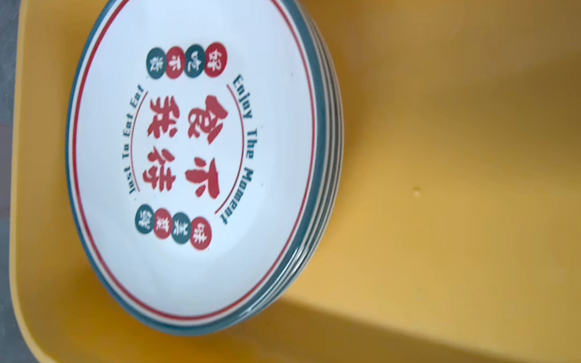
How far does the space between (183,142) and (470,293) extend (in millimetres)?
174

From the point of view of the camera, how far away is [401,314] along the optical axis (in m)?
0.184

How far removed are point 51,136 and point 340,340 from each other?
227 mm

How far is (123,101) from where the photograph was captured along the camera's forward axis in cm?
24.7

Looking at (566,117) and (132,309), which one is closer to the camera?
(566,117)

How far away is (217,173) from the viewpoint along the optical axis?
8.17 inches

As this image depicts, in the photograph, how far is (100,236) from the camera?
9.48 inches

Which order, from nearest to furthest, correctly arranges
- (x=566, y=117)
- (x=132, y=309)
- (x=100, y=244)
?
1. (x=566, y=117)
2. (x=132, y=309)
3. (x=100, y=244)

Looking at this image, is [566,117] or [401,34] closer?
[566,117]

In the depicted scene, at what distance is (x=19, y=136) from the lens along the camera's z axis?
0.230 metres

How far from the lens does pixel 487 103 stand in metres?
0.167

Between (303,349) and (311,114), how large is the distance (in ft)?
0.420

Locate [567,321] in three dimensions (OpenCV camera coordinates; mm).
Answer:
(115, 55, 152)

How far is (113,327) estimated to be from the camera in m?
0.243

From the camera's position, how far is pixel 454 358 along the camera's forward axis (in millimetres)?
172

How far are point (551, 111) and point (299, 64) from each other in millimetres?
108

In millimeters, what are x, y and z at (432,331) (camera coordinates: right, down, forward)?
(69, 68, 177)

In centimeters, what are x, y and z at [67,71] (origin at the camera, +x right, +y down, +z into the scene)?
(-15.6, -7.2, 24.9)

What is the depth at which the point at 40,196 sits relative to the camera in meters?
0.242

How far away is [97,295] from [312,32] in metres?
0.229

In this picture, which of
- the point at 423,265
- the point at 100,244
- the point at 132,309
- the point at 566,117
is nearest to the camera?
the point at 566,117

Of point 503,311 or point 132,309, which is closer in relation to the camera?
point 503,311

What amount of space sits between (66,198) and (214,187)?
12.6 centimetres
